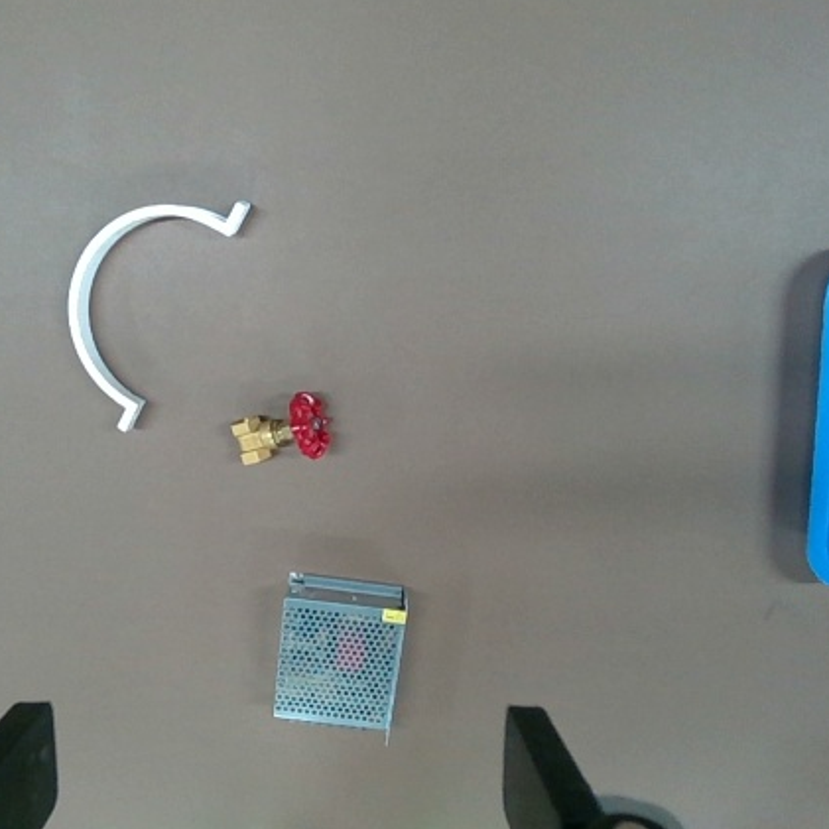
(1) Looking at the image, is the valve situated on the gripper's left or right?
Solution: left
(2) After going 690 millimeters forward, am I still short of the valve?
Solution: no
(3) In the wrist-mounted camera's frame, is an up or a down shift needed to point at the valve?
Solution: up
